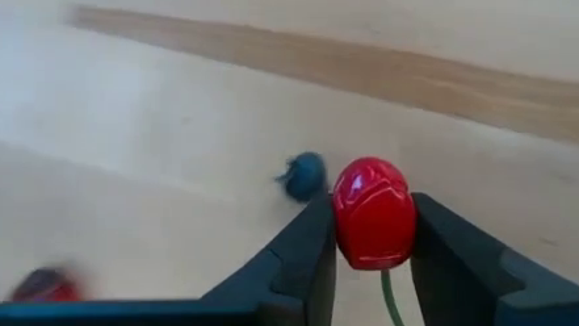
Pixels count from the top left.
(1) What would a ruler say the red cherry seen at column 370, row 199 is, lengthwise?
1) 2.5 cm
2) 3.7 cm
Solution: 1)
(2) What width must the gripper clear to close on the red cherry seen at column 370, row 199?
1) 2.8 cm
2) 1.7 cm
Solution: 2)
(3) So how far away from us is the red cherry seen at column 370, row 199 in this picture?
1) 13.4 cm
2) 19.7 cm
3) 9.1 cm
Solution: 3)
